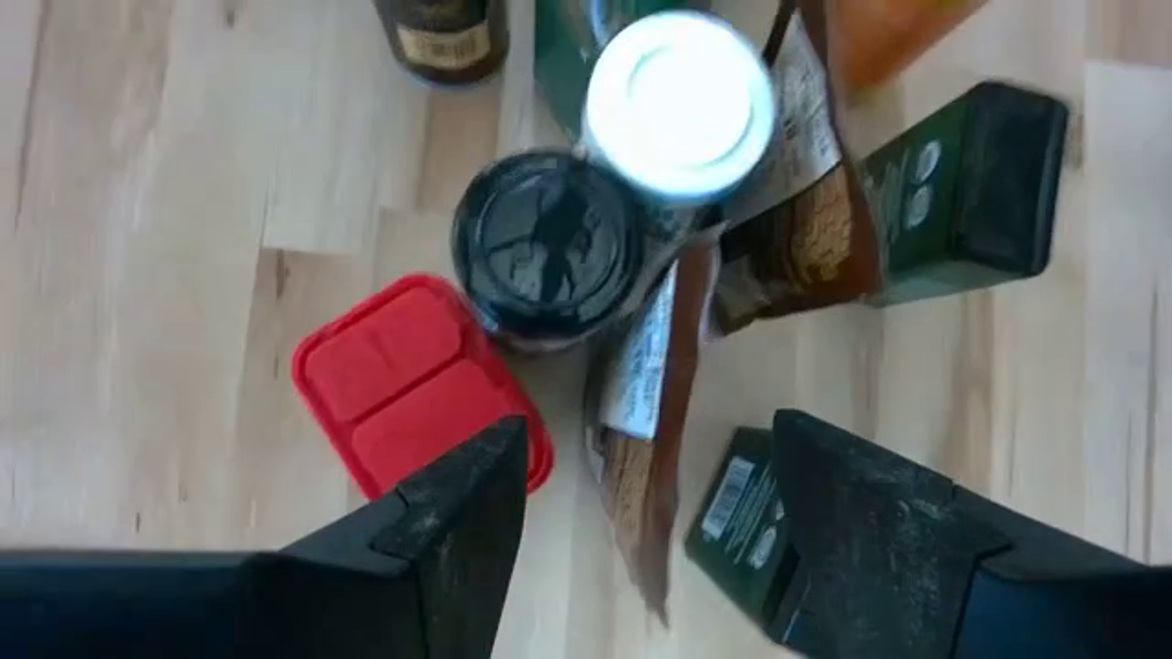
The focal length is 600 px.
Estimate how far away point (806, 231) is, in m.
0.15
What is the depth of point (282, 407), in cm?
22.5
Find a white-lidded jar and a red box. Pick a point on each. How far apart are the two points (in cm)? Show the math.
White-lidded jar: at (678, 101), depth ≈ 13.9 cm
Red box: at (407, 381), depth ≈ 15.1 cm
Difference across the image ≈ 9.5 cm
Depth difference = 15.1 - 13.9 = 1.2 cm
Distance = √(difference across the image² + depth difference²) = √(9.5² + 1.2²) = 9.6 cm
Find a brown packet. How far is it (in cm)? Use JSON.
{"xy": [654, 396], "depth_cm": 14.0}
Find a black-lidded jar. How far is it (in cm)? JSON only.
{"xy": [546, 248], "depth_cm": 14.0}
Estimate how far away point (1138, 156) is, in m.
0.27
